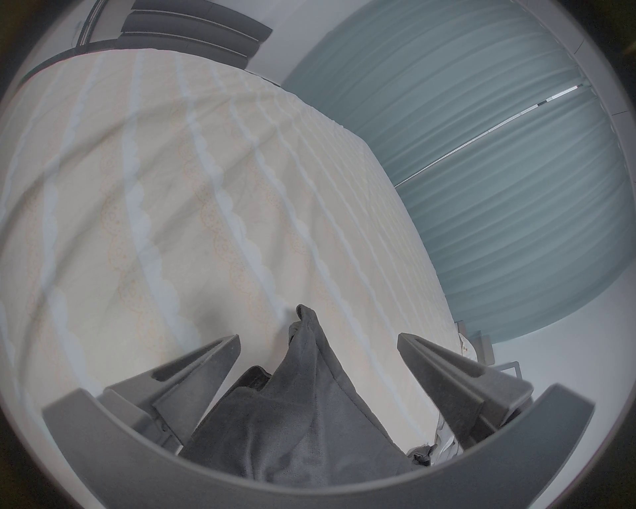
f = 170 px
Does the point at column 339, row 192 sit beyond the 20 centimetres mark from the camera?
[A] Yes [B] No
[A]
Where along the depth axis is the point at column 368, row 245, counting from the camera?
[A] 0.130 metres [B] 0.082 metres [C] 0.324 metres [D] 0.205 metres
[C]
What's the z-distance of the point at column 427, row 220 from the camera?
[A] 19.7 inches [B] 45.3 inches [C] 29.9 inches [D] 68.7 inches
[B]
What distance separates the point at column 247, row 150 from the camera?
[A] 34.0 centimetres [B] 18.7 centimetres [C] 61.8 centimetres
[B]
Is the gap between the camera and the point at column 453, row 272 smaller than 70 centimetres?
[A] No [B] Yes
[A]
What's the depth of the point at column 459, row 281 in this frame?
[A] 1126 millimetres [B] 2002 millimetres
[A]
